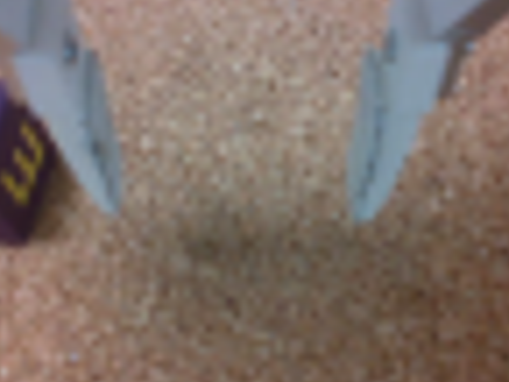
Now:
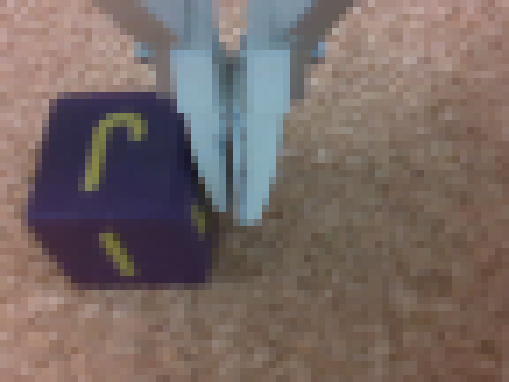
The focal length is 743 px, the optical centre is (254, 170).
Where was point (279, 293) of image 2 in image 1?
[81, 253]
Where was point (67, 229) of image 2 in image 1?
out of view
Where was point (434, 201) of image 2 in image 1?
[224, 184]
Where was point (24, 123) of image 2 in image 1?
out of view
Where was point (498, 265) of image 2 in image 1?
[259, 238]
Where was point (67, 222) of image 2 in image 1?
out of view
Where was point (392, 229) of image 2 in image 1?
[184, 206]
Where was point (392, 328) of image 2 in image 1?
[162, 285]
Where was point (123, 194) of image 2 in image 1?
out of view
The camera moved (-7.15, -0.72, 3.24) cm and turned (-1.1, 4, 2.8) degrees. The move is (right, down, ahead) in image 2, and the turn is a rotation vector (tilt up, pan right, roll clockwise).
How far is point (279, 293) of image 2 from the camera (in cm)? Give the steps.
Same point in image 1: (81, 253)
Lens distortion: small
With the camera's turn undone = (81, 253) rotated by (1.1, -4, -2.8) degrees = (30, 250)
Disparity in x = 30 − 279 = -249 px
Pixels from centre = 30 − 254 = -224 px
Depth = (focal length × move right − pixels from centre × move ahead) ÷ disparity = (743 × (-7.15) − (-224) × 3.24) ÷ (-249) = (-5312.45 − (-725.76)) ÷ (-249) = -4586.69 ÷ (-249) = 18.4 cm
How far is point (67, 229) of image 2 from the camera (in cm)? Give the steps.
Same point in image 1: out of view, so can't triangulate
Estimated depth ≈ 16.5 cm
